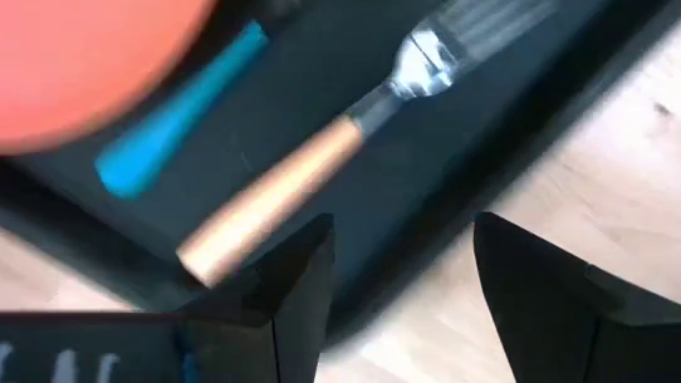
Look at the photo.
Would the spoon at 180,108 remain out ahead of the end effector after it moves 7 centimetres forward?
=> Yes
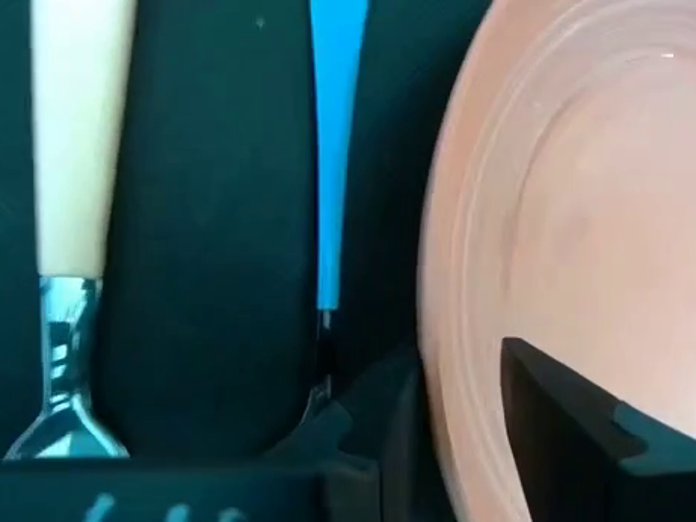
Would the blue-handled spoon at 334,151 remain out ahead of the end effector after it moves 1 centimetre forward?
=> Yes
